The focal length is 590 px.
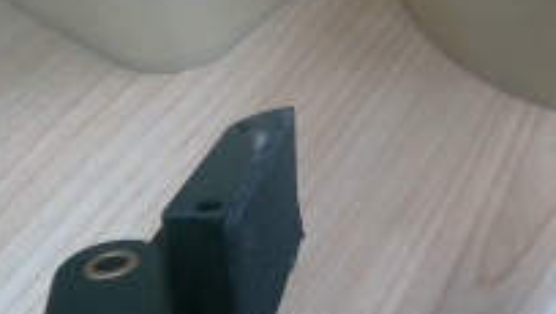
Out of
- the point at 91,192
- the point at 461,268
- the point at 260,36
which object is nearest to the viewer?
the point at 461,268

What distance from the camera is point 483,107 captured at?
0.162 m

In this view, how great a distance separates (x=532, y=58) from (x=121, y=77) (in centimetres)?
12.1

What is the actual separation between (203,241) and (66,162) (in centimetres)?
11.5

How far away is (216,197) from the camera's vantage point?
7.5 centimetres

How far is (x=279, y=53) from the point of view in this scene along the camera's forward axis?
185 millimetres

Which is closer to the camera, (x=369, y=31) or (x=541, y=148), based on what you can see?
(x=541, y=148)

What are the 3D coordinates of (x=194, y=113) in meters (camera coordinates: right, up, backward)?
(-0.023, 0.013, -0.178)

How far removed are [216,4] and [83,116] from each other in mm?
51

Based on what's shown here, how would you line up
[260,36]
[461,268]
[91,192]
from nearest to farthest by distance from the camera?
1. [461,268]
2. [91,192]
3. [260,36]

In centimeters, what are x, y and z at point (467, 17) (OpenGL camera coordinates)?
(5.2, 3.8, -15.6)

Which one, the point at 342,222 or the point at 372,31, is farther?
the point at 372,31

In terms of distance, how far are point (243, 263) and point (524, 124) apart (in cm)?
11.1

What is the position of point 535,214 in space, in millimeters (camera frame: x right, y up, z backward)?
(65, -15, -142)

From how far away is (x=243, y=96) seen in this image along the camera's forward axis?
0.179m

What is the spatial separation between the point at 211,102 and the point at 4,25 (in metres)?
0.080

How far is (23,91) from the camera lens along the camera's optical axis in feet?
0.636

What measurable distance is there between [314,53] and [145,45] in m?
0.049

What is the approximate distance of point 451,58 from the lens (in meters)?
0.172

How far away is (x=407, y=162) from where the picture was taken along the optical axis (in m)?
0.157

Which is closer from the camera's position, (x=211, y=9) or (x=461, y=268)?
(x=461, y=268)

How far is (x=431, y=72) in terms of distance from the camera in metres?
0.172

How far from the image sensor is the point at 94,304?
0.215 ft
